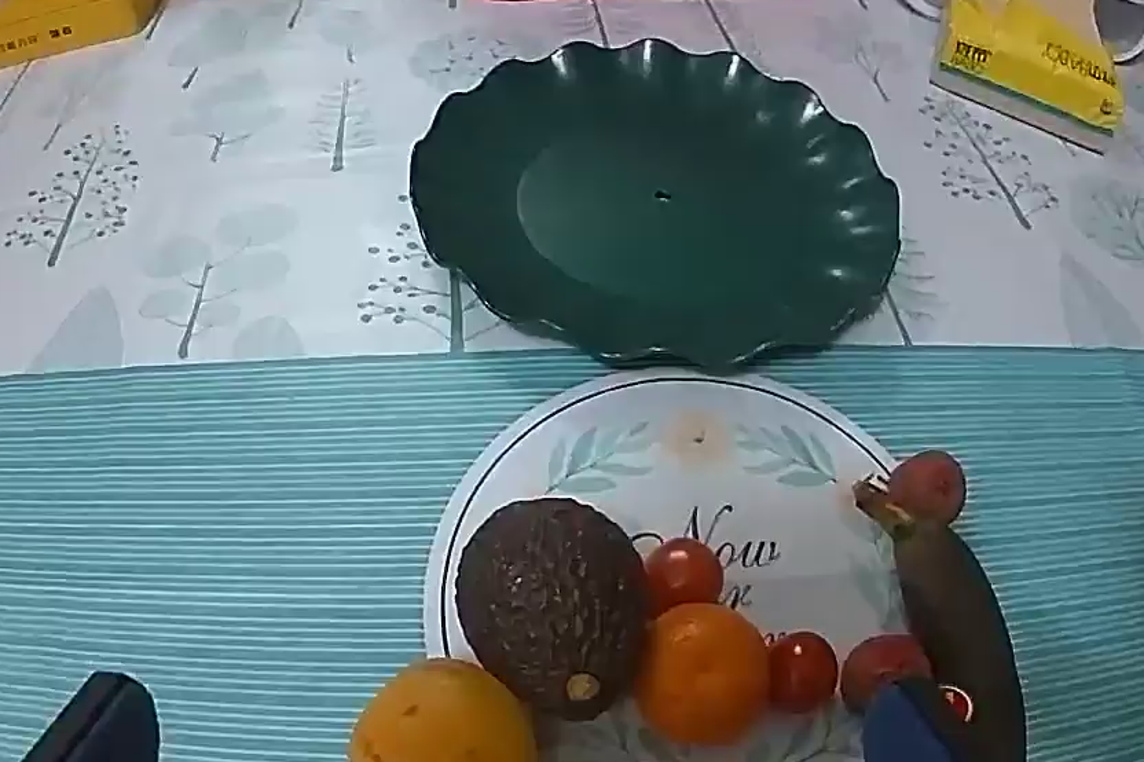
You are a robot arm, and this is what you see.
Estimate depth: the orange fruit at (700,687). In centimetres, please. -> 24.7 centimetres
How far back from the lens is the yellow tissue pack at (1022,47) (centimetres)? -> 42.8 centimetres
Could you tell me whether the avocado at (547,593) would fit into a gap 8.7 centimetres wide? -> yep
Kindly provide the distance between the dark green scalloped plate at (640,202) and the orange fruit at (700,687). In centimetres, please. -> 25.1 centimetres
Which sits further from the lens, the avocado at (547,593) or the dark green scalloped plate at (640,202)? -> the dark green scalloped plate
